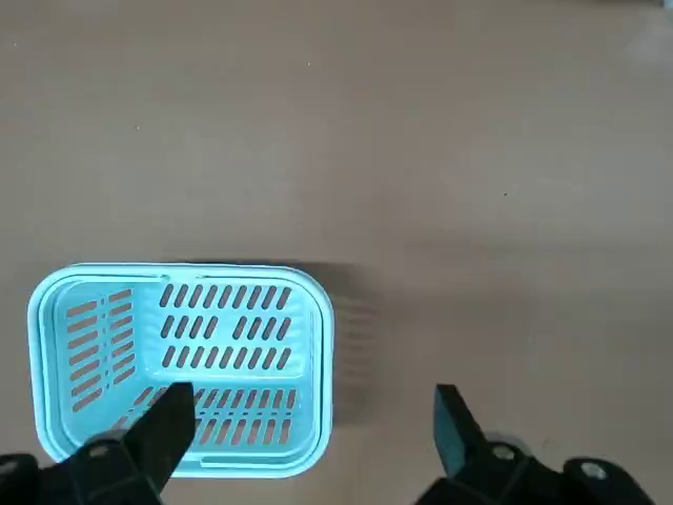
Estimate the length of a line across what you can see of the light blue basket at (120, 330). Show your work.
Actual size ≈ 32.3 cm
Edge pixels: (31, 369), (332, 372)
Size in the image = √((332 - 31)² + (372 - 369)²) = 301 px
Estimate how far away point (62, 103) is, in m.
0.571
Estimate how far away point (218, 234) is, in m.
0.594
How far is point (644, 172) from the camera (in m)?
0.585
